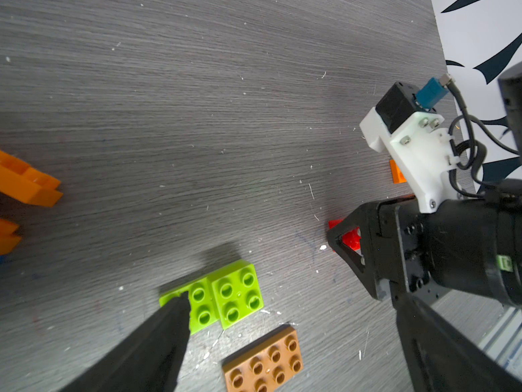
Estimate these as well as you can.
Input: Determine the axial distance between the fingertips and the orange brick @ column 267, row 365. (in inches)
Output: Approximately 1.5 inches.
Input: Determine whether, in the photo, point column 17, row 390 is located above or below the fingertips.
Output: In the photo, point column 17, row 390 is below the fingertips.
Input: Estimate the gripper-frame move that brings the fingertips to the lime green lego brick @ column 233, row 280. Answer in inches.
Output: Move the gripper 1.5 inches to the left, 1.6 inches down and 2.0 inches forward.
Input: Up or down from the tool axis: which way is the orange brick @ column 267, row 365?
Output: In the end effector's frame, the vertical direction toward the orange brick @ column 267, row 365 is down.
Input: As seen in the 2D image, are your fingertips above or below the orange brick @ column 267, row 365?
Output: The fingertips appear above the orange brick @ column 267, row 365 in the 2D image.
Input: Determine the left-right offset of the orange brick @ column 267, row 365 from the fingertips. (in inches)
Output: Best guess: 0.7 inches to the left.
